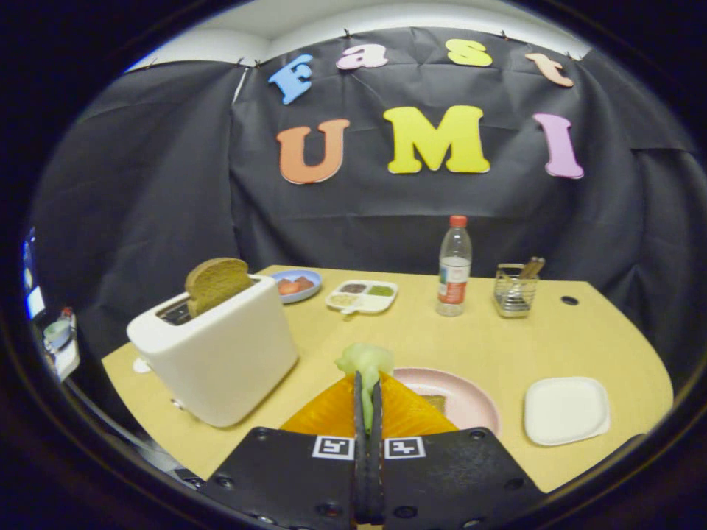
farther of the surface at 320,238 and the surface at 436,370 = surface at 320,238
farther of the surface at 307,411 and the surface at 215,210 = surface at 215,210
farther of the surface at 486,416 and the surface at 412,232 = surface at 412,232
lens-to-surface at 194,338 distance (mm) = 180
